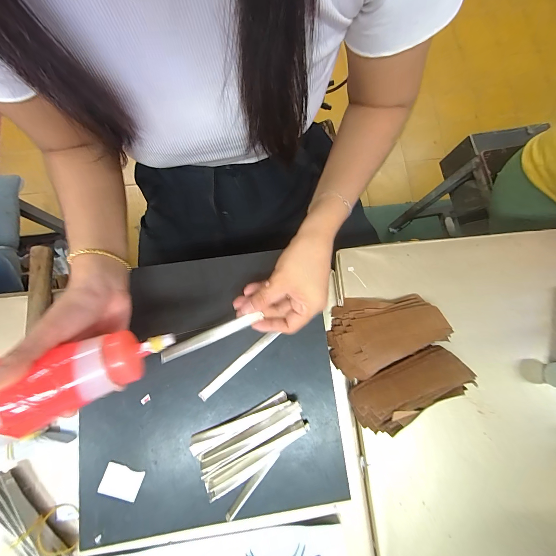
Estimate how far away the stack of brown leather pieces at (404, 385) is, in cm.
31.9
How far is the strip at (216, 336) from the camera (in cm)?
29.6
